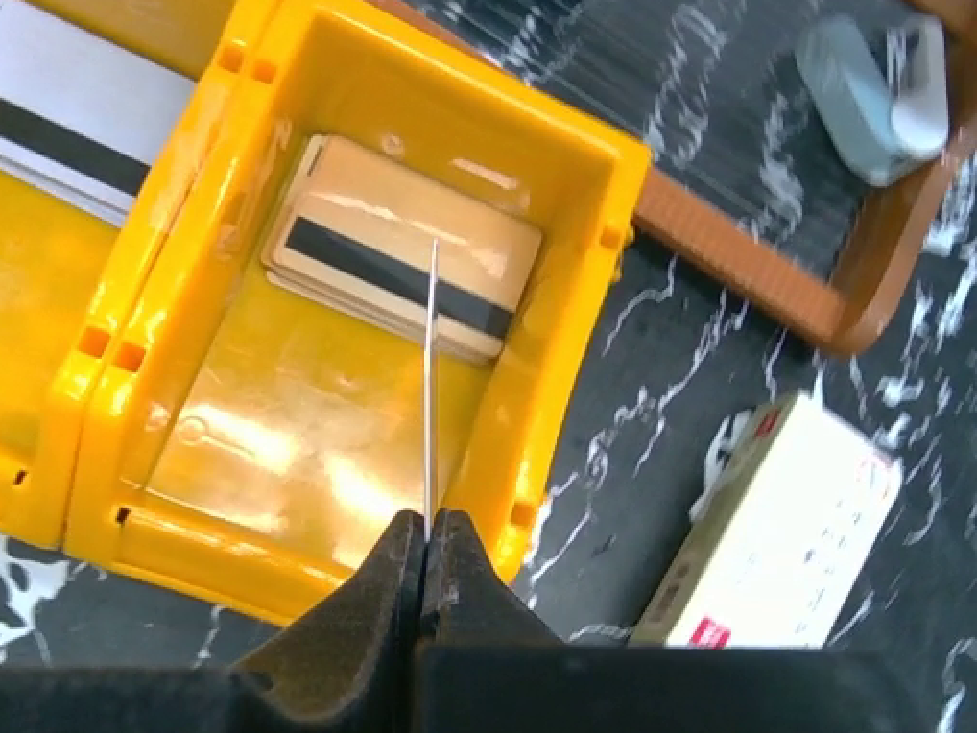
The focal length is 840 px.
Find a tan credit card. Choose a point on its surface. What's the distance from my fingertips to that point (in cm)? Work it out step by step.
Where the fingertips would meet: at (427, 527), depth ≈ 14.9 cm
Tan credit card: at (365, 213), depth ≈ 29.9 cm
Ahead = object depth − fingertip depth = 29.9 − 14.9 = 15.0 cm
Right of the fingertips ≈ -3.0 cm
Down from the fingertips ≈ -9.5 cm
Total distance = √(ahead² + right² + down²) = √(15.0² + (-3.0)² + (-9.5)²) = 18.0 cm
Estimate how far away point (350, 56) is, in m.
0.25
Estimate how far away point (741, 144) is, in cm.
35.7
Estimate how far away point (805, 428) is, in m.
0.31
